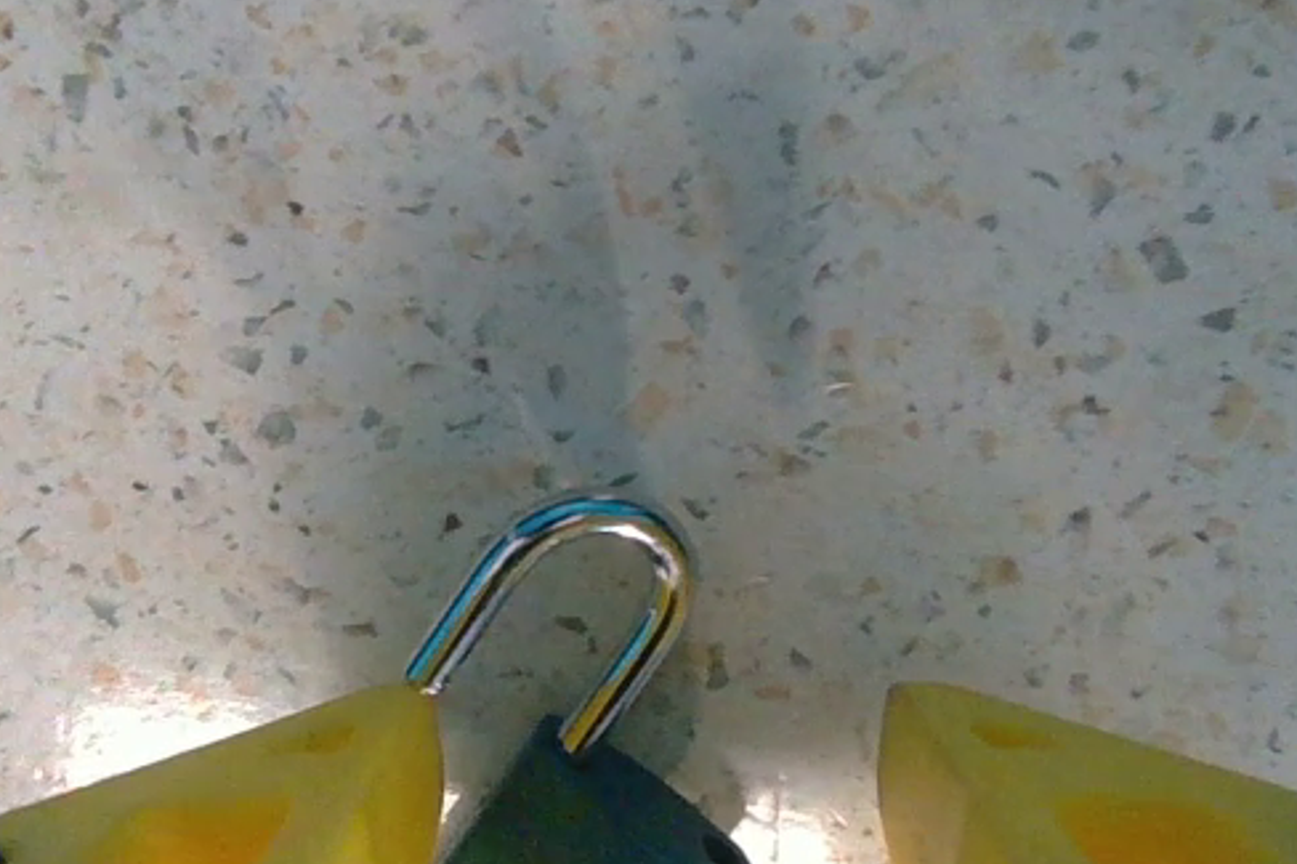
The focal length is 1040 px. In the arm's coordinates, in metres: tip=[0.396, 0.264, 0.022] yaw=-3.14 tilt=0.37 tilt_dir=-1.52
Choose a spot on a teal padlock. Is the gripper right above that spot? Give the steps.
Teal padlock: pixel (575, 852)
Spot straight below the gripper: (661, 699)
Offset right in the image ≈ -0.007 m
Offset up in the image ≈ -0.007 m
Image right, in the arm's axes = (cos(yaw), sin(yaw)) = (cos(-3.14), sin(-3.14)) = (-1.000, -0.002)
Image up, in the arm's axes = (-sin(yaw), cos(yaw)) = (0.002, -1.000)
Move = offset right × image right + offset up × image up = -0.007 × (-1.000, -0.002) + (-0.007) × (0.002, -1.000) = (0.007, 0.007) m
New position = tip + move = (0.396, 0.264) + (0.007, 0.007) = (0.403, 0.271) m
Distance to move = √(0.007² + 0.007²) = 0.010 m
Lined up (within 0.02 m)? 0.010 < 0.02, so yes
